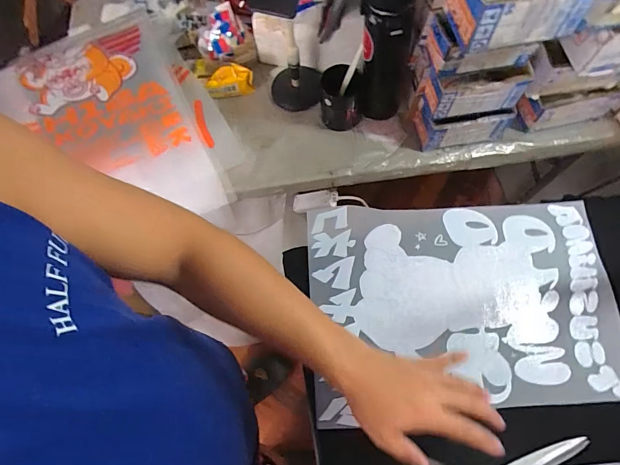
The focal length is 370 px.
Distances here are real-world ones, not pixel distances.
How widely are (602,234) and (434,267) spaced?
0.891 ft

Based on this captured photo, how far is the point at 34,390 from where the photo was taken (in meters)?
0.199

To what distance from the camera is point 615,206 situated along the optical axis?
550 mm

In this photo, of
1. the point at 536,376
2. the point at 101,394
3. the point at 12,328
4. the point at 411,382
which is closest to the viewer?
the point at 12,328

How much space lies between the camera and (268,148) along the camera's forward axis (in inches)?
30.08

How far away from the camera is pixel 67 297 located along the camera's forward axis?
0.751 ft

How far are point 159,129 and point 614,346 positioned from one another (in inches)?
29.74

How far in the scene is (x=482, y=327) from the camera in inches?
19.04

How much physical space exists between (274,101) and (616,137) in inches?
27.36

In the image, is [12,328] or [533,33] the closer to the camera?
[12,328]

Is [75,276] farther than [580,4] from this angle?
No

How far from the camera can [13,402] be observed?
0.623 ft

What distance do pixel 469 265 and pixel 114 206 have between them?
1.441 feet

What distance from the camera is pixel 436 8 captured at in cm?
53.5

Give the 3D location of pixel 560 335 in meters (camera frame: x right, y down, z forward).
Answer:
(0.318, 0.130, 0.474)

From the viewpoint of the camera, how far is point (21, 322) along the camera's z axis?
0.660 feet

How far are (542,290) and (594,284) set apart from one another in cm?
6.8

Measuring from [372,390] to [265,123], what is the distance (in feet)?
1.940

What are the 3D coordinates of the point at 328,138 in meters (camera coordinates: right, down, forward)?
(0.037, -0.191, 0.758)

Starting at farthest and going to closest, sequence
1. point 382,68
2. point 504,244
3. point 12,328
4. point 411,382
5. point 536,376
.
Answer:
point 382,68
point 504,244
point 536,376
point 411,382
point 12,328

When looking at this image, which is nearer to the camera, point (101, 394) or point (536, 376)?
point (101, 394)

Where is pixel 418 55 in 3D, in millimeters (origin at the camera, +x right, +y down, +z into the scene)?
(192, -312, 660)

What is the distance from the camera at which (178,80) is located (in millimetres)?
761
